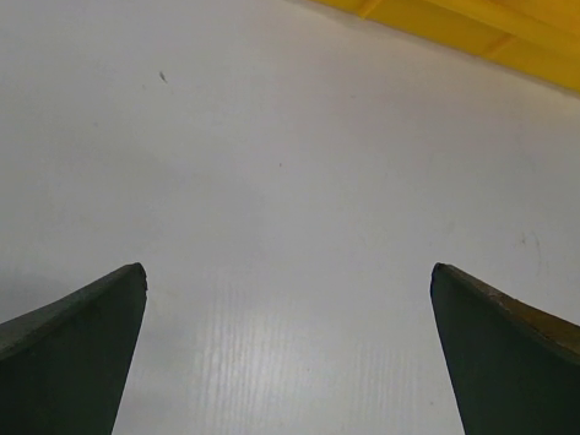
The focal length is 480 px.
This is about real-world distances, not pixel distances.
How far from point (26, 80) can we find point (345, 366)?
0.800 feet

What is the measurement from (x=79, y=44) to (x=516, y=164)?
0.341 metres

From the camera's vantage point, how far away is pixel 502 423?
9.9 centimetres

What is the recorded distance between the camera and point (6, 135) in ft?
0.805

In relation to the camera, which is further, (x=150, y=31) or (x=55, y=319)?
(x=150, y=31)

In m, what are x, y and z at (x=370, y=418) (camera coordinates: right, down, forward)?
(0.049, 0.124, 0.295)

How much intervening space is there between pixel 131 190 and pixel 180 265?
0.162 ft

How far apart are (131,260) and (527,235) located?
12.09 inches

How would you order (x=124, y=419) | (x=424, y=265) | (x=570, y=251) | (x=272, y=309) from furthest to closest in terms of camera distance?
(x=570, y=251) > (x=424, y=265) > (x=272, y=309) > (x=124, y=419)

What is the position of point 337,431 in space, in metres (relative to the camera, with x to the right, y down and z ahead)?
(0.028, 0.127, 0.284)

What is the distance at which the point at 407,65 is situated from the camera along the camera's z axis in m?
0.375

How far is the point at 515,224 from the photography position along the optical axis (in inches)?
15.18

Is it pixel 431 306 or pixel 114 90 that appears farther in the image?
pixel 431 306

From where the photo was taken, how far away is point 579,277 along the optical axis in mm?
404

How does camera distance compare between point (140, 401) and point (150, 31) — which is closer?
point (140, 401)

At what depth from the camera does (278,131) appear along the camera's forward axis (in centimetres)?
31.4

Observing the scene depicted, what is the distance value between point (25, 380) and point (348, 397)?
239 mm

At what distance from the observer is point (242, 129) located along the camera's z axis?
0.993 feet

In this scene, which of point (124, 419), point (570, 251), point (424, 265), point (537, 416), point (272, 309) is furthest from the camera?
point (570, 251)

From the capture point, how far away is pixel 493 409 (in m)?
0.104

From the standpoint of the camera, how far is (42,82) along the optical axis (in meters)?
0.259

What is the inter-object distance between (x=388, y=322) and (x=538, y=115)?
25.4cm

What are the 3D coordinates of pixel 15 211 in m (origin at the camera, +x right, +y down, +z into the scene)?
(-0.138, -0.003, 0.239)
